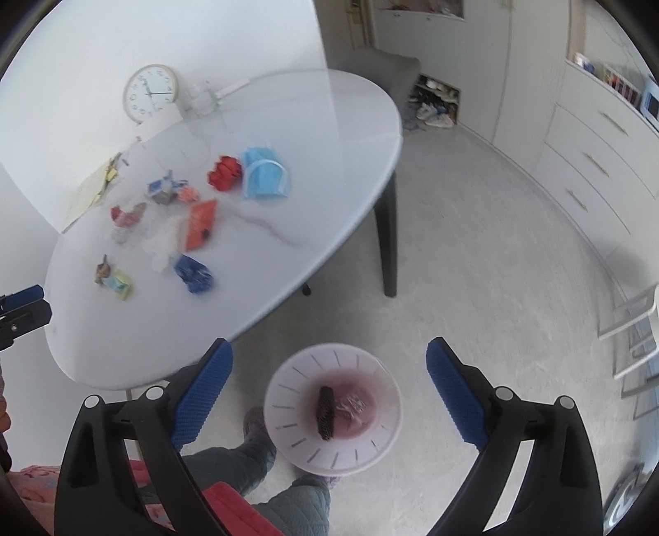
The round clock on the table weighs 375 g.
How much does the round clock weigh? The round clock weighs 375 g.
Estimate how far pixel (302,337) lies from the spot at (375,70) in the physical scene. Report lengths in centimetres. 101.3
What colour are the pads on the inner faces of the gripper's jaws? Dark blue
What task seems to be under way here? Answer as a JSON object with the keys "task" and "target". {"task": "clearing rubbish off the table into the bin", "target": "crumpled wrappers, scraps and a face mask"}
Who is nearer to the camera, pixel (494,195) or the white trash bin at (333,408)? white trash bin at (333,408)
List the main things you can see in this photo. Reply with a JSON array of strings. ["white table", "round clock", "blue face mask", "crumpled wrappers and scraps", "round bin", "gripper jaws", "white drawers", "shoes", "person's legs"]
